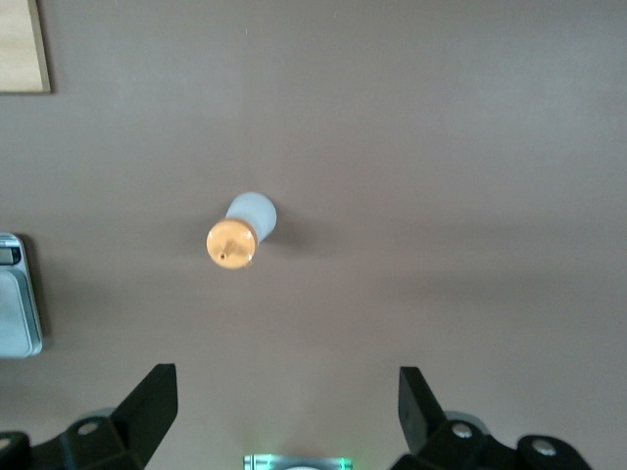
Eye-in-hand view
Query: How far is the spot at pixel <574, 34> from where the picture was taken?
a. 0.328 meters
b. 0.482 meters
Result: b.
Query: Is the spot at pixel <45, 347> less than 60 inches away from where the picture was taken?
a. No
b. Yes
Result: b.
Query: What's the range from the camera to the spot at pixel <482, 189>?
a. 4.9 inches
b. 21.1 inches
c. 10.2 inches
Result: b.
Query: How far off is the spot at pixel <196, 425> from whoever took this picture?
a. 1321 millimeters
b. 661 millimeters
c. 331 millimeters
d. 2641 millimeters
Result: b.
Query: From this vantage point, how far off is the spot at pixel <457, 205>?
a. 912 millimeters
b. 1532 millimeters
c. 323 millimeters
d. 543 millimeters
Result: d.
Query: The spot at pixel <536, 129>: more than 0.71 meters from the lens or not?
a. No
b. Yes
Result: a.
